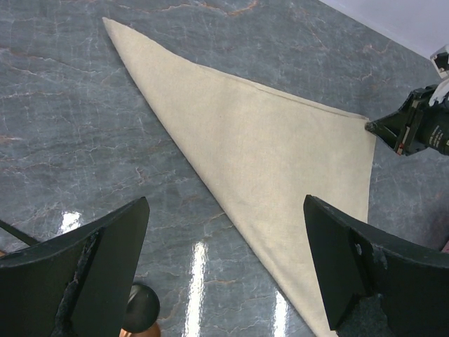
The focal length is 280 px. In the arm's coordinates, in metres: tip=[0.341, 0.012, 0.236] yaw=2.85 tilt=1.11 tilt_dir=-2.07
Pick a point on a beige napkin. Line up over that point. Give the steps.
Beige napkin: at (265, 147)
Going straight down, the gripper lands at: (158, 214)
Gap right in the image ≈ 0.159 m
Gap up in the image ≈ 0.105 m
Image right, in the arm's axes = (cos(yaw), sin(yaw)) = (cos(2.85), sin(2.85)) = (-0.958, 0.287)
Image up, in the arm's axes = (-sin(yaw), cos(yaw)) = (-0.287, -0.958)
Move = gap right × image right + gap up × image up = 0.159 × (-0.958, 0.287) + 0.105 × (-0.287, -0.958) = (-0.182, -0.055) m
Target = tip + move = (0.341, 0.012) + (-0.182, -0.055) = (0.159, -0.043) m
Distance to move = √((-0.182)² + (-0.055)²) = 0.190 m
Lined up to begin with (within 0.02 m)? 0.190 ≥ 0.02, so no
